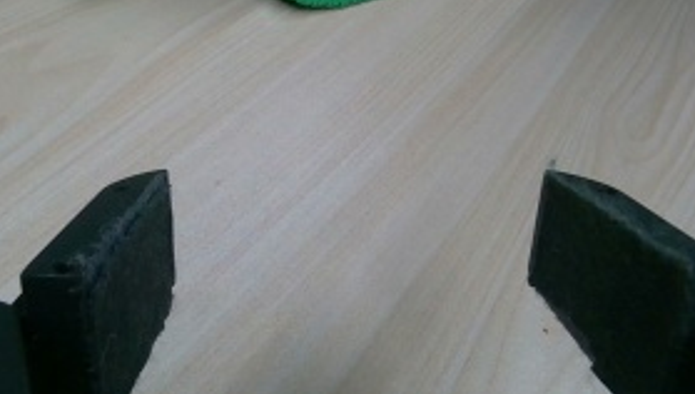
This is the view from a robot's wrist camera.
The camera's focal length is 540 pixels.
Prompt: I need the actual distance from pixel column 255, row 43 to pixel column 300, row 243, not the on-screen one. Use centimeters. Number only.
Response: 9

Prompt: Along the viewing direction, how far away is pixel column 195, row 133 in centimeters? Number only.
Response: 17

Prompt: Given 3cm, is pixel column 120, row 380 nearer the camera than that? (yes/no)
Response: no

Prompt: Looking from the camera, how much further away is pixel column 255, row 43 than pixel column 300, row 243 in centimeters? Number only.
Response: 4

Prompt: What's the depth to pixel column 414, row 98 in centimeters? Number only.
Response: 20

